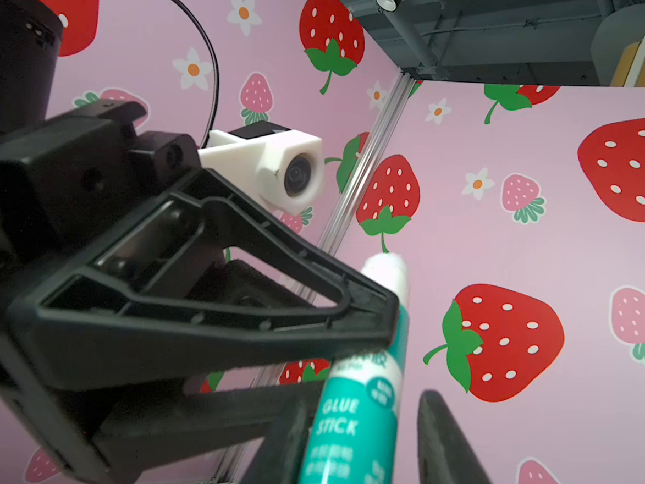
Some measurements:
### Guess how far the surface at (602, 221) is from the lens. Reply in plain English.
It's roughly 513 mm from the lens.

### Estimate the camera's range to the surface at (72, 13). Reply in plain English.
The camera is 530 mm from the surface at (72, 13).

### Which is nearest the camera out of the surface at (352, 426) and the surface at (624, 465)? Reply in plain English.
The surface at (352, 426).

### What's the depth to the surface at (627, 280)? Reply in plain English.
The depth is 473 mm.

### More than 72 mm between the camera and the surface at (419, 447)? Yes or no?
Yes

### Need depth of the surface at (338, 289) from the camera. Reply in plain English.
It's 118 mm away.

